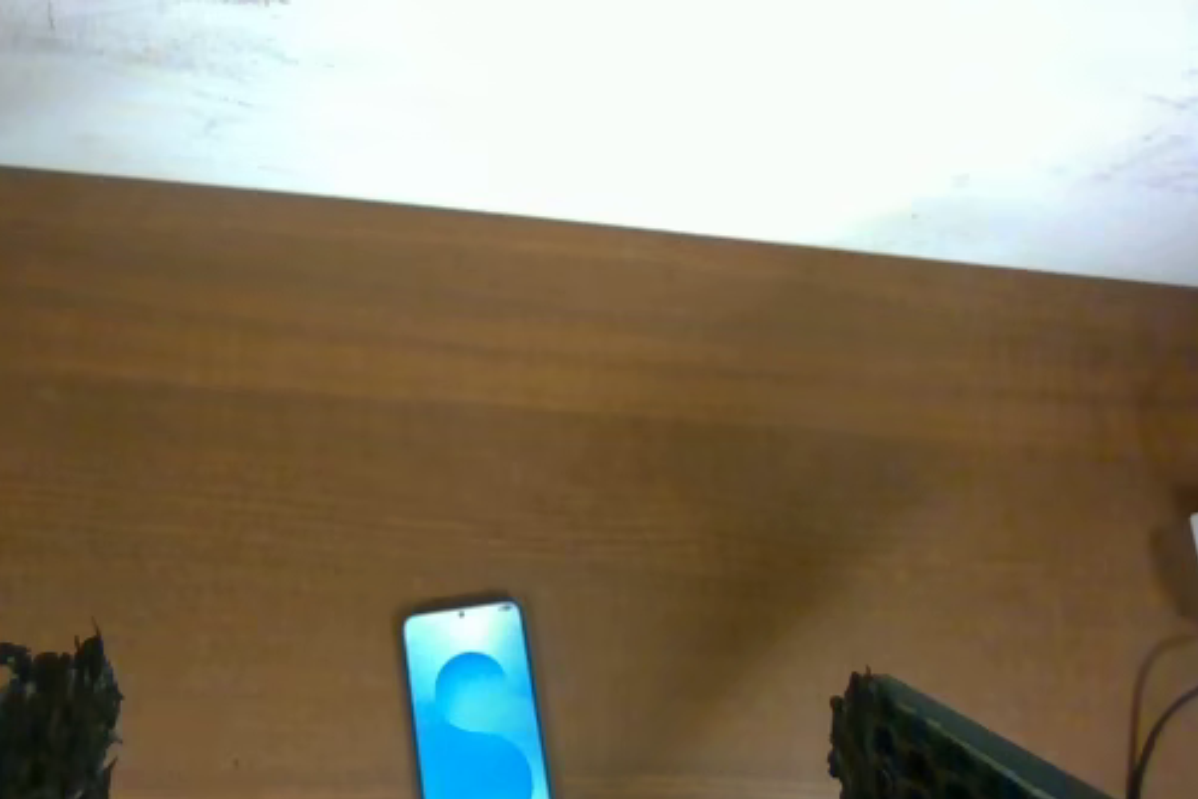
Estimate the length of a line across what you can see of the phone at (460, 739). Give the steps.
Actual span ≈ 7.4 cm
Opposite edges: (416, 746), (540, 729)
Span in pixels = √((540 − 416)² + (746 − 729)²) = 125 px
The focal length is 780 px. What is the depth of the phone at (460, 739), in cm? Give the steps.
Distance = focal length × actual span ÷ span in pixels = 780 × 7.4 ÷ 125 = 46.2 cm
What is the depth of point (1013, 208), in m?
0.544
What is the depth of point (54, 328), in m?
0.502
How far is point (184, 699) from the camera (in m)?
0.449
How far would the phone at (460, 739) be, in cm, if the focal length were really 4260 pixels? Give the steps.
Distance = focal length × actual span ÷ span in pixels = 4260 × 7.4 ÷ 125 = 252.2 cm
